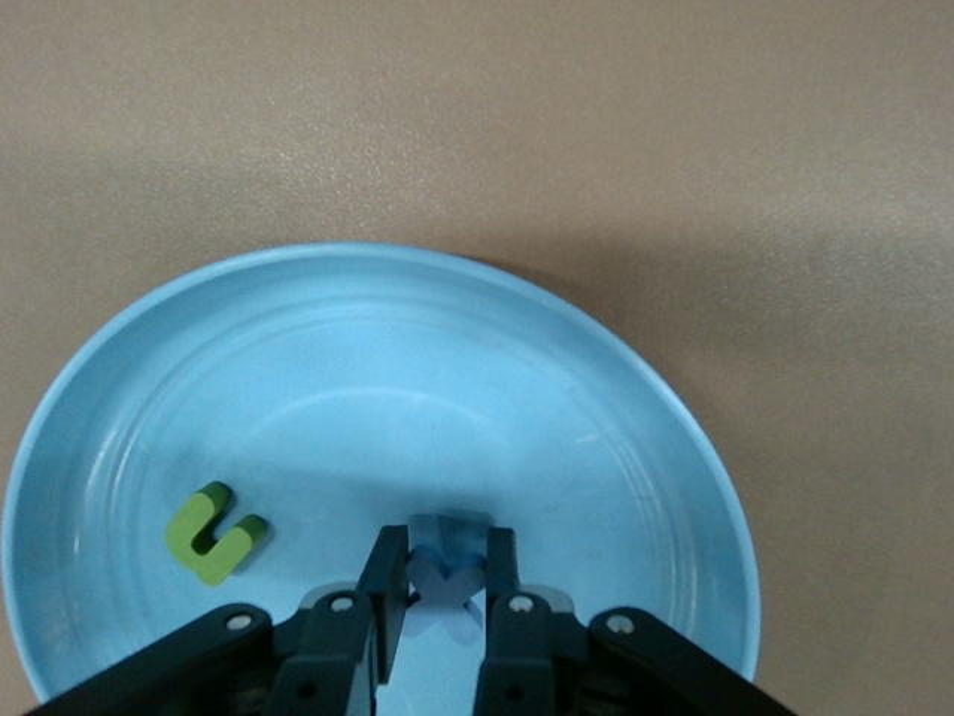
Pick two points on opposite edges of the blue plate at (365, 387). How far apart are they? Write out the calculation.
True span ≈ 17.5 cm
Edges: (12, 475), (714, 454)
Span in the image = √((714 - 12)² + (475 - 454)²) = 702 px
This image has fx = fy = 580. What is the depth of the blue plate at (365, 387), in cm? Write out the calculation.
Distance = focal length · true span / span in the image = 580 · 17.5 / 702 = 14.5 cm
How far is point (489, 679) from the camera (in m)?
0.089
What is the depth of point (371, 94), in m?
0.148
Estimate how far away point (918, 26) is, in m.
0.137
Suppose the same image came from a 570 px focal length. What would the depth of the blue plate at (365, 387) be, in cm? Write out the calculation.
Distance = focal length · true span / span in the image = 570 · 17.5 / 702 = 14.2 cm
